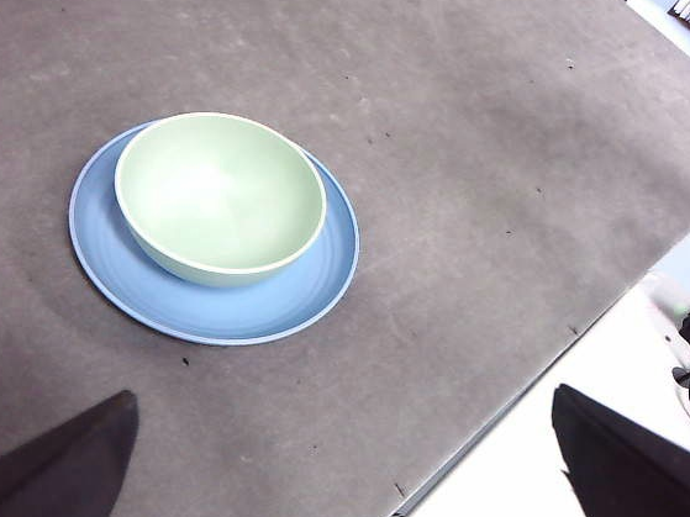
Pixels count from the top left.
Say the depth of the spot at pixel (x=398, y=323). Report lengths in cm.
42.8

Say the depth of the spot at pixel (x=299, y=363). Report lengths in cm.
38.4

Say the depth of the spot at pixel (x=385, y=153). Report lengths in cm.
53.3

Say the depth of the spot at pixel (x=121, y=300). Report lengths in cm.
35.8

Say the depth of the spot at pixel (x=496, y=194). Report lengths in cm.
55.0

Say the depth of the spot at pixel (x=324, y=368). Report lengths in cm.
38.8

